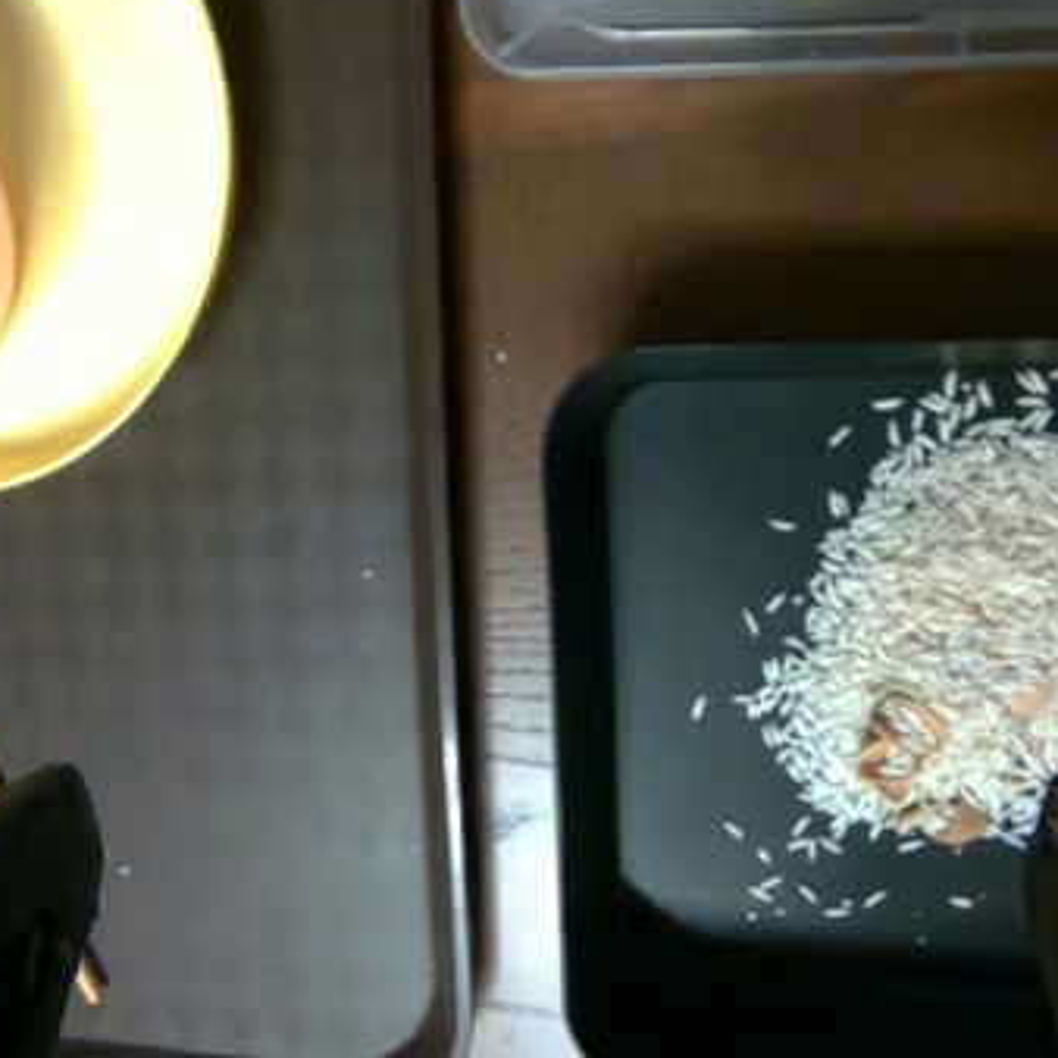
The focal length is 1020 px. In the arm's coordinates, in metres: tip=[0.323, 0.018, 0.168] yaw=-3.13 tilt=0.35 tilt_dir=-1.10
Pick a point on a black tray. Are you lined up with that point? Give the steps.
Black tray: pixel (690, 458)
Where the gripper would land: (663, 548)
Gap right in the picture ~ 0.006 m
Gap up in the picture ~ 0.024 m
Picture right, in the arm's axes = (cos(yaw), sin(yaw)) = (cos(-3.13), sin(-3.13)) = (-1.000, -0.012)
Picture up, in the arm's axes = (-sin(yaw), cos(yaw)) = (0.012, -1.000)
Move = gap right * picture right + gap up * picture up = 0.006 * (-1.000, -0.012) + 0.024 * (0.012, -1.000) = (-0.006, -0.024) m
Goal = tip + move = (0.323, 0.018) + (-0.006, -0.024) = (0.317, -0.006) m
Length of the move = sqrt((-0.006)**2 + (-0.024)**2) = 0.025 m
Lined up (within 0.02 m)? 0.025 >= 0.02, so no
